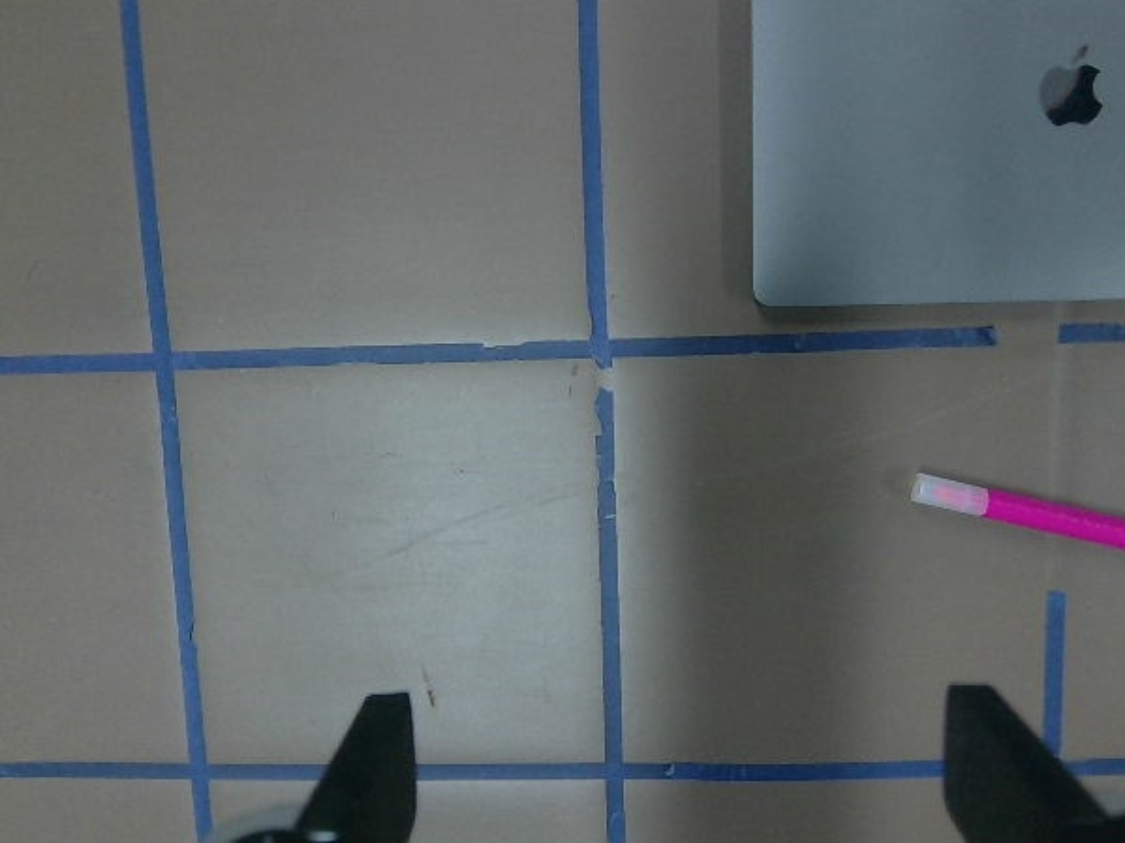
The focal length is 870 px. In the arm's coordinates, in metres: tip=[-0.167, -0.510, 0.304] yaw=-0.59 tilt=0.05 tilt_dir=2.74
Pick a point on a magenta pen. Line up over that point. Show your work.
Magenta pen: pixel (1058, 519)
Spot straight below the gripper: (660, 435)
Gap right in the picture: about 0.207 m
Gap up in the picture: about -0.043 m
Picture right, in the arm's axes = (cos(yaw), sin(yaw)) = (cos(-0.59), sin(-0.59)) = (0.831, -0.556)
Picture up, in the arm's axes = (-sin(yaw), cos(yaw)) = (0.556, 0.831)
Move = gap right * picture right + gap up * picture up = 0.207 * (0.831, -0.556) + (-0.043) * (0.556, 0.831) = (0.148, -0.151) m
Goal = tip + move = (-0.167, -0.510) + (0.148, -0.151) = (-0.019, -0.661) m
Length of the move = sqrt(0.148^2 + (-0.151)^2) = 0.211 m
Lined up already (within 0.02 m)? 0.211 >= 0.02, so no
